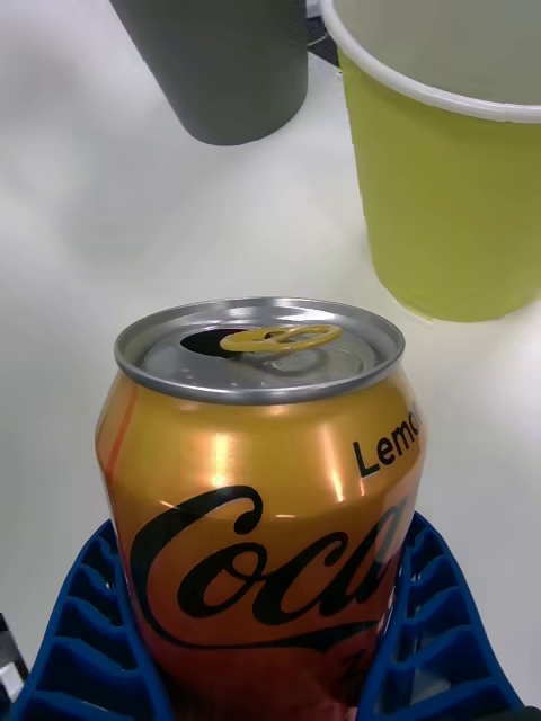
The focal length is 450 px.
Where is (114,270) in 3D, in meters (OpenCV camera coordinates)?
(-0.163, -0.101, 0.476)

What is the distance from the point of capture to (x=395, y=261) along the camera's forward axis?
0.335m

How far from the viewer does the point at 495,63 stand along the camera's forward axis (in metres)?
0.316

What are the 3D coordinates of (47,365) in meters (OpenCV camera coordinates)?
(-0.219, 0.001, 0.442)

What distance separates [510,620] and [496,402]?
5.97 inches

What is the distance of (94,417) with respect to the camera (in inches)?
16.19

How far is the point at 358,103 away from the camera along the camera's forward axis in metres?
0.217

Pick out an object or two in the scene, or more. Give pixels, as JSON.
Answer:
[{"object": "can", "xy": [266, 506]}]

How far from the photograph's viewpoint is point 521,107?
0.158 meters

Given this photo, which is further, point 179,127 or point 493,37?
point 179,127

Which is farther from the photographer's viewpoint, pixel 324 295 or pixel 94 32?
pixel 94 32

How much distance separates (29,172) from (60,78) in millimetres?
177

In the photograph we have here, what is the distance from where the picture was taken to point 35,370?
443mm

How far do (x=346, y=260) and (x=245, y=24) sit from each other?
0.218 m

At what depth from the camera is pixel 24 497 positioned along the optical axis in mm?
391

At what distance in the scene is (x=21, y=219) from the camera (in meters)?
0.532

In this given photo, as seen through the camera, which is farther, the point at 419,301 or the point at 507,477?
the point at 419,301

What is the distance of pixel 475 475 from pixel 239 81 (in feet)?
1.340
